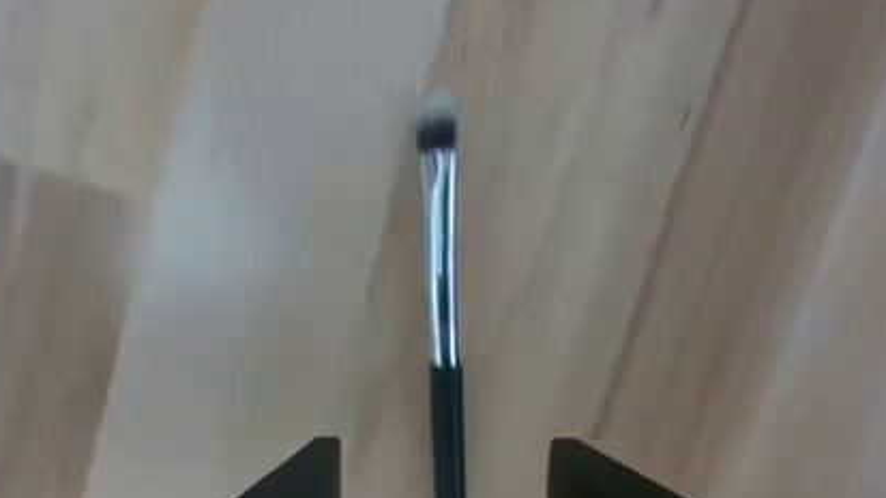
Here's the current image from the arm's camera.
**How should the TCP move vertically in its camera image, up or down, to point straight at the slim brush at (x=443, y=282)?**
up

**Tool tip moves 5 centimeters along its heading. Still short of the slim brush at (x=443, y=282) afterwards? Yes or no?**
no

